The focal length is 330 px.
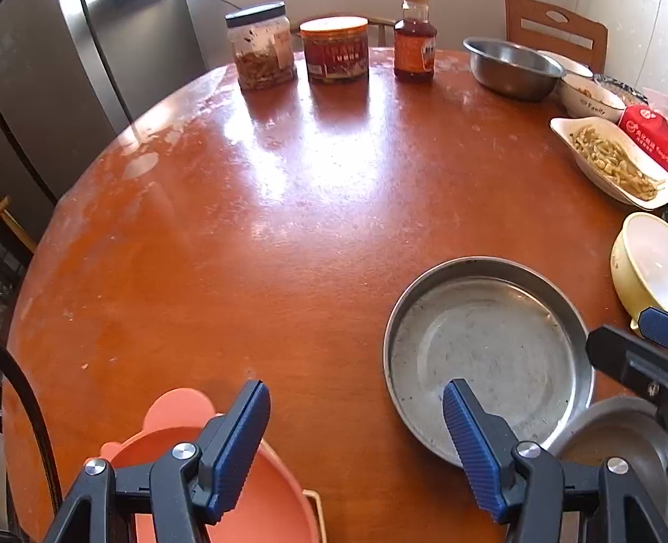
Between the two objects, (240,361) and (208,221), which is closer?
(240,361)

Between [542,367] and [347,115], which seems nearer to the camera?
[542,367]

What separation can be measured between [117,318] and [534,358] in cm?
32.6

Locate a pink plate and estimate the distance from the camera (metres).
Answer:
[261,541], 0.132 metres

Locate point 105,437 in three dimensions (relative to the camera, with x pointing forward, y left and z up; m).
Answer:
(0.178, 0.176, -0.119)

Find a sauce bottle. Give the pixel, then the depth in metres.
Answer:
(414, 37), 0.361 metres

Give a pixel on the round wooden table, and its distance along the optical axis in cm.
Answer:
[309, 184], 29.9 cm

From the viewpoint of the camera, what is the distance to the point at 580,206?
0.256 metres

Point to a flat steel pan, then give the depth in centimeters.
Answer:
(490,354), 18.7 centimeters

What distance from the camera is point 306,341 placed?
21.0 cm

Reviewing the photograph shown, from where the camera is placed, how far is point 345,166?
310 millimetres

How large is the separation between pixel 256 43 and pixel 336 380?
18.66 inches

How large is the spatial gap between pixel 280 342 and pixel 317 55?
1.348ft

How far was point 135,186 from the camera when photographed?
0.349 meters

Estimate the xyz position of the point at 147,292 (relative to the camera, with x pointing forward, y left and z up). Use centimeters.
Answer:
(25.0, 16.1, -1.5)

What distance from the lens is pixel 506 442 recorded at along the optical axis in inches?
2.81

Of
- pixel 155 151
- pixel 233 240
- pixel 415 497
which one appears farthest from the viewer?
pixel 155 151

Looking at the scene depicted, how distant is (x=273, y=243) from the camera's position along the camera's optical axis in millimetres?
261

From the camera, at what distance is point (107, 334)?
23.0 cm

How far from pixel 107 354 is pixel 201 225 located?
0.470 feet

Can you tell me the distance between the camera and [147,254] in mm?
275
